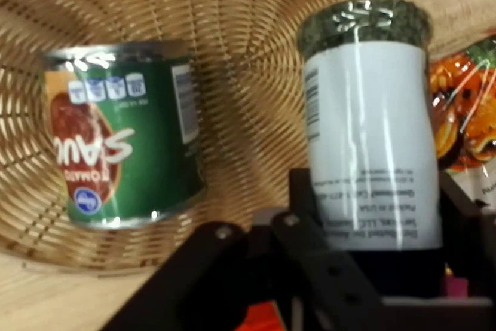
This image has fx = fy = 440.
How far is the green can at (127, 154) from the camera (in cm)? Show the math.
Real size ≈ 7.3 cm
Edge pixels: (114, 44), (137, 228)
Size in the image = √((137 − 114)² + (228 − 44)²) = 185 px
Depth = focal length × real size / size in the image = 440 × 7.3 / 185 = 17.4 cm
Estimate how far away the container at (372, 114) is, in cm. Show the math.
Real size ≈ 4.1 cm
Edge pixels: (307, 154), (435, 145)
Size in the image = √((435 − 307)² + (154 − 145)²) = 128 px
Depth = focal length × real size / size in the image = 440 × 4.1 / 128 = 14.1 cm
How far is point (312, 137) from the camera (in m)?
0.145
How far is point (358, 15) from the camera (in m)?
0.135
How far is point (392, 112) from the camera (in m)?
0.133
